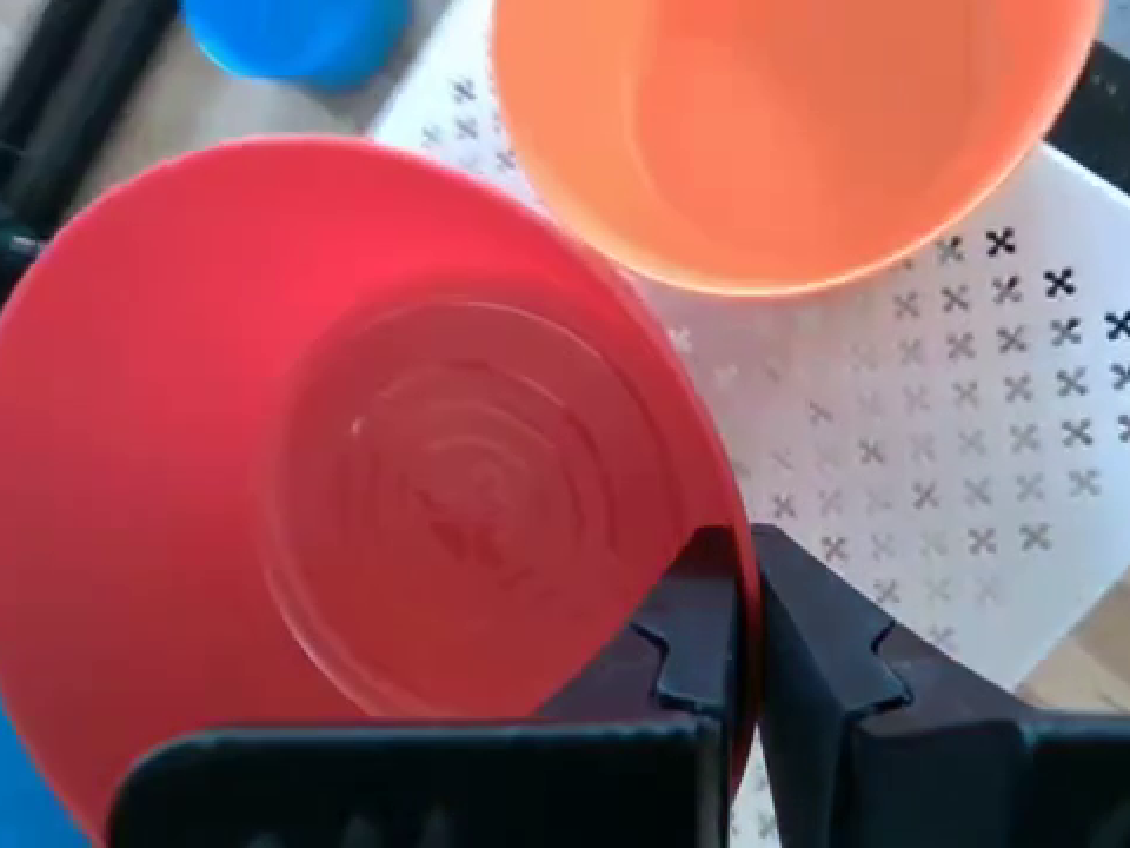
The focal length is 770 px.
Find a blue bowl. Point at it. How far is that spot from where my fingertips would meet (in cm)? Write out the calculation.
Where the fingertips would meet: at (745, 556), depth ≈ 10.9 cm
Blue bowl: at (318, 43), depth ≈ 42.1 cm
Forward = object depth − fingertip depth = 42.1 − 10.9 = 31.2 cm
Right of the fingertips ≈ -20.6 cm
Down from the fingertips ≈ -23.0 cm
Straight-line distance = √(forward² + right² + down²) = √(31.2² + (-20.6)² + (-23.0)²) = 43.9 cm
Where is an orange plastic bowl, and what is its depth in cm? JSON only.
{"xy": [759, 140], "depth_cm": 16.9}
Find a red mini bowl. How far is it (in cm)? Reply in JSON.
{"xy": [344, 472], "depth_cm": 14.6}
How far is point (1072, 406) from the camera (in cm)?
16.4
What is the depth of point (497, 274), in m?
0.130
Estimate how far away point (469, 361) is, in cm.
13.7
